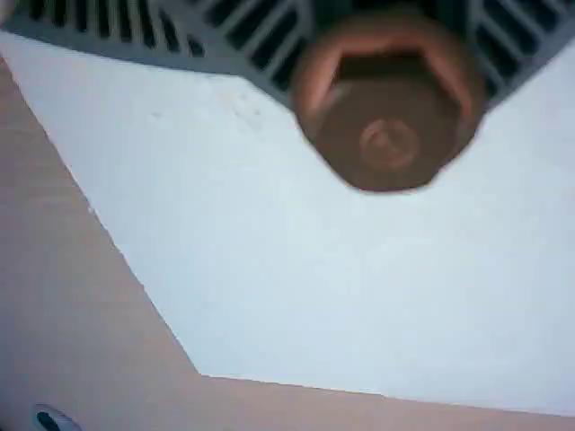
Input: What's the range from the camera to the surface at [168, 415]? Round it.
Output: About 7 in.
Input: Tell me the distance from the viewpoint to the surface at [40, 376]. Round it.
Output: Its depth is about 6 in.
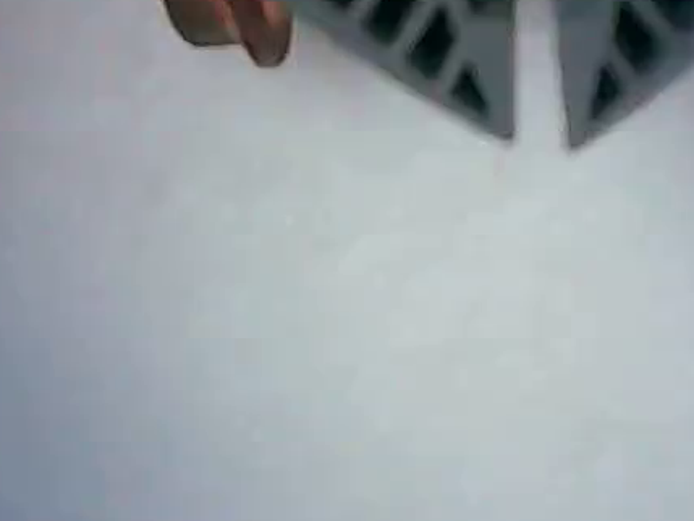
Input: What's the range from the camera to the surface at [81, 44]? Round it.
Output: About 8 in.
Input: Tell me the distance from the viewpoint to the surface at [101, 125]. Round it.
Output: Its depth is about 8 in.
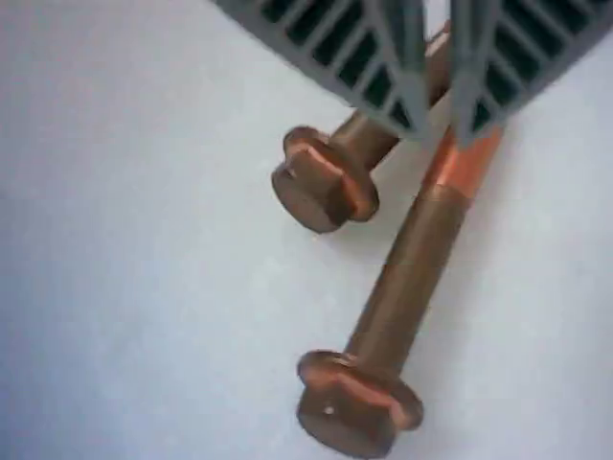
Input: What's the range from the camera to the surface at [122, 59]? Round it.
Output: About 6 in.
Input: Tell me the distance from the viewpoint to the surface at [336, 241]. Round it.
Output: Its depth is about 8 in.
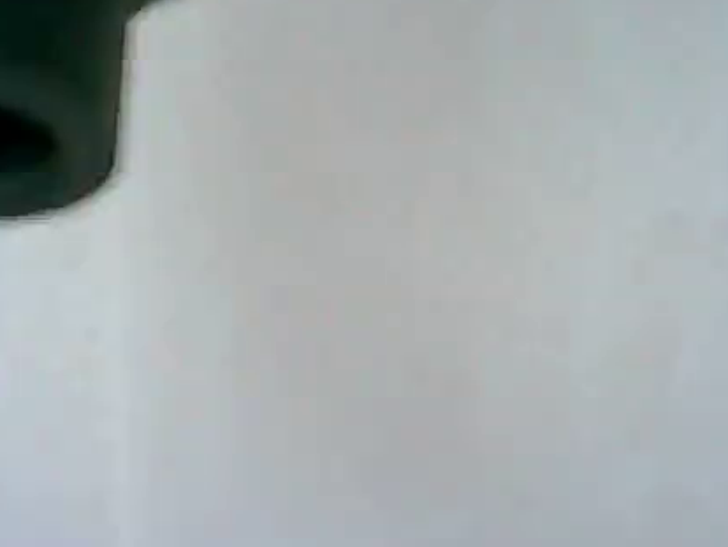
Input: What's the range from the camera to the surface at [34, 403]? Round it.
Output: About 11 in.
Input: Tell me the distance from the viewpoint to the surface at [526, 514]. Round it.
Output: Its depth is about 10 in.
